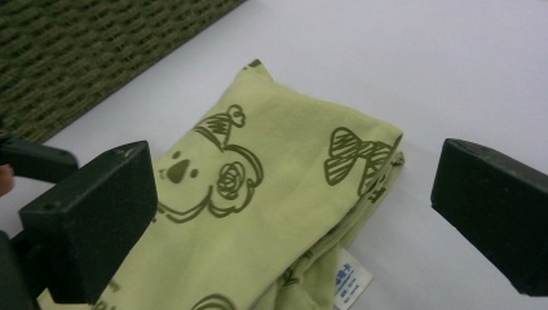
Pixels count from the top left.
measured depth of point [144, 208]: 0.082 metres
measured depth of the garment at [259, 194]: 0.152 metres
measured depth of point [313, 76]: 0.254 metres
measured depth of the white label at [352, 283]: 0.145 metres
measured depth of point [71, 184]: 0.064 metres
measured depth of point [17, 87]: 0.246 metres
